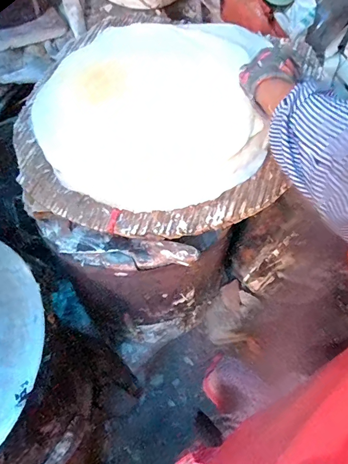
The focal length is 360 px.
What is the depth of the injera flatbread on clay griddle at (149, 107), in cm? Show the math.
Edge pixels: (30, 120), (264, 122)
Physical span ≈ 38.2 cm
Apparent span = √((264 - 30)² + (122 - 120)²) = 234 px
Depth = focal length · physical span / apparent span = 360 · 38.2 / 234 = 58.8 cm
